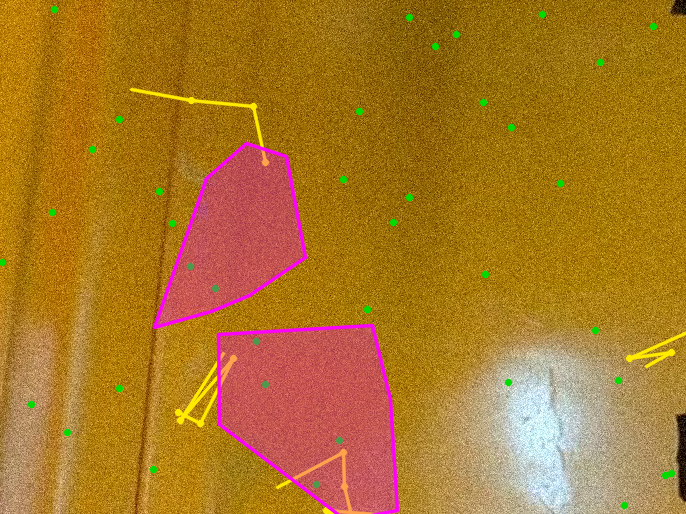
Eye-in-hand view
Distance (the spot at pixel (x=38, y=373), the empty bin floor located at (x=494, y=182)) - 143 mm
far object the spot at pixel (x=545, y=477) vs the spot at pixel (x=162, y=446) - the spot at pixel (x=545, y=477)
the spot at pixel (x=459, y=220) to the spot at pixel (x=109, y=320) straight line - 133 mm
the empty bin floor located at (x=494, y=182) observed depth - 266 mm
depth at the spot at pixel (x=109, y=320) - 155 mm
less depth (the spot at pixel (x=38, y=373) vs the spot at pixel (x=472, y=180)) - the spot at pixel (x=38, y=373)
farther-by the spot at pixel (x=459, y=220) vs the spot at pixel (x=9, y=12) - 54 mm
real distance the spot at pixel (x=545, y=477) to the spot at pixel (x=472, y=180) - 93 mm
